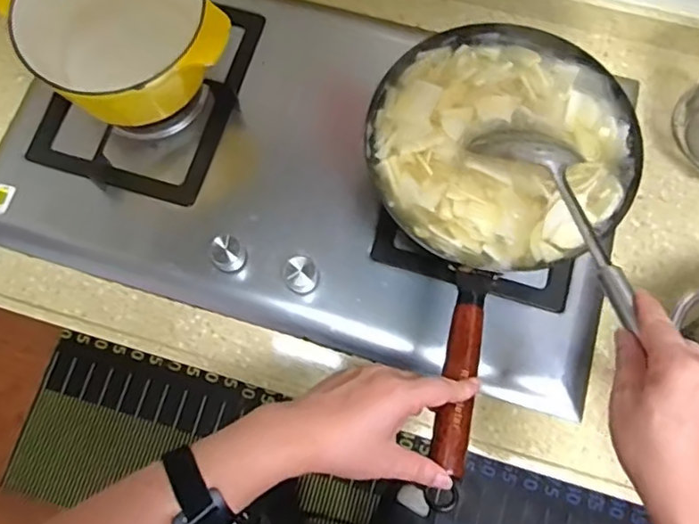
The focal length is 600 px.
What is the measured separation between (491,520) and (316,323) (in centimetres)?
96.1

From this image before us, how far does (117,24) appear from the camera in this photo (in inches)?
26.43

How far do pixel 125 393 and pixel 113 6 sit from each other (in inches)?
42.54

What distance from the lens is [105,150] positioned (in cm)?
73.1

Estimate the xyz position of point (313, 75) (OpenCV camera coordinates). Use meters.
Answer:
(-0.053, -0.264, 0.826)

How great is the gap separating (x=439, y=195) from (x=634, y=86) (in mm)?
373

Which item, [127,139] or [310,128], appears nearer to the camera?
[127,139]

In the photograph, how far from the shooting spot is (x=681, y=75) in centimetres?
80.1

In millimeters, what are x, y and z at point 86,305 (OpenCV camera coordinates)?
(-314, 51, 699)

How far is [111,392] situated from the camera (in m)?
1.487

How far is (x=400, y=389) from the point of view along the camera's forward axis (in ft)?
1.548

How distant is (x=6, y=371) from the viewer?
4.793 feet

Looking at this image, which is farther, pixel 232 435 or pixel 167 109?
pixel 167 109

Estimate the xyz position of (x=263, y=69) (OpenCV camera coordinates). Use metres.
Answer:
(-0.117, -0.259, 0.785)

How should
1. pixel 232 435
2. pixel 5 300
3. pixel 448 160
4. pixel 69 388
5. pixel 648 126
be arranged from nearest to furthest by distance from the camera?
pixel 232 435
pixel 448 160
pixel 5 300
pixel 648 126
pixel 69 388

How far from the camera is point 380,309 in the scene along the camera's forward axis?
70.3cm

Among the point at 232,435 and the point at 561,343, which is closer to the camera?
the point at 232,435

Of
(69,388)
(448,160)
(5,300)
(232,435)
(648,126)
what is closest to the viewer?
(232,435)

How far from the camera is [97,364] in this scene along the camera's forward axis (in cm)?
149.0

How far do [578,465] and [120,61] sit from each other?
2.298 feet

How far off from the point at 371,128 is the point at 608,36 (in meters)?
0.407

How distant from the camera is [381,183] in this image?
62.7 centimetres

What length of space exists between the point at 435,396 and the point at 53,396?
1.282 m
